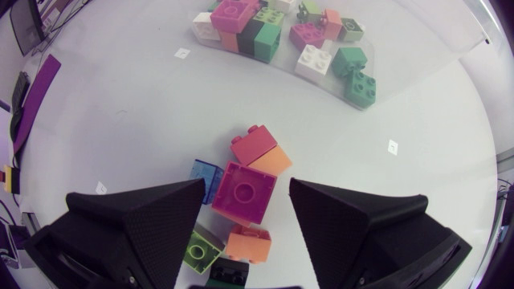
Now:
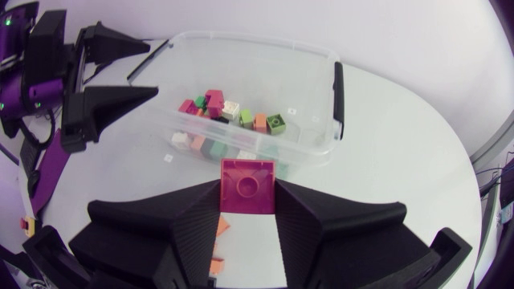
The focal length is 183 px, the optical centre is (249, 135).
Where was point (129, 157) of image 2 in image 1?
[122, 59]
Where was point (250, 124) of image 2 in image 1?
[318, 18]
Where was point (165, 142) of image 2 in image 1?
[182, 33]
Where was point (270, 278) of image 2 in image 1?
hidden
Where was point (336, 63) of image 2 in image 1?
out of view
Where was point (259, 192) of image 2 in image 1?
moved
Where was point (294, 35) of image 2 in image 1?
out of view
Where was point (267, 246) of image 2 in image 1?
hidden
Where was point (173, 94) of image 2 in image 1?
out of view
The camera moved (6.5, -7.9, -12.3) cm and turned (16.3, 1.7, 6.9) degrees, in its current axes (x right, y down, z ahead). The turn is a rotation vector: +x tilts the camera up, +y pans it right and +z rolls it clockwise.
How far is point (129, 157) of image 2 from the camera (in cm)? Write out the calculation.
Match in image 1: (122, 59)
Lens distortion: too large to triangulate
Depth by eye ≈ 34.9 cm
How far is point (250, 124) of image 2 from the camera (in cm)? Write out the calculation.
Match in image 1: (318, 18)
Lens distortion: too large to triangulate
Depth by eye ≈ 34.5 cm
